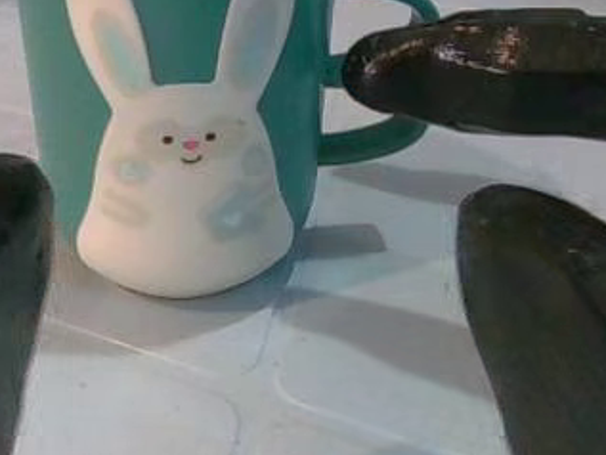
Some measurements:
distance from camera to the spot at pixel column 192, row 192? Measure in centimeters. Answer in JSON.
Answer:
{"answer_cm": 18.5}
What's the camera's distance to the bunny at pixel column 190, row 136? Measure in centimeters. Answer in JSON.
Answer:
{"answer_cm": 17.6}
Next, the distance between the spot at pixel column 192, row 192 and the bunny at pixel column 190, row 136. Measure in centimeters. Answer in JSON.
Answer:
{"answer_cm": 1.5}
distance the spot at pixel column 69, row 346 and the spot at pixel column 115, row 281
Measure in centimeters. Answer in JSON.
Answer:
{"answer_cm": 2.2}
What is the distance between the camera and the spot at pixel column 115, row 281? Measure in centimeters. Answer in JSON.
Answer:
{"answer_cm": 21.0}
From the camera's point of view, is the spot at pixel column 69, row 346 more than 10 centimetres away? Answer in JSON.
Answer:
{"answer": true}
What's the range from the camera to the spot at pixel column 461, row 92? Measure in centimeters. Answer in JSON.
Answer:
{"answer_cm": 17.6}
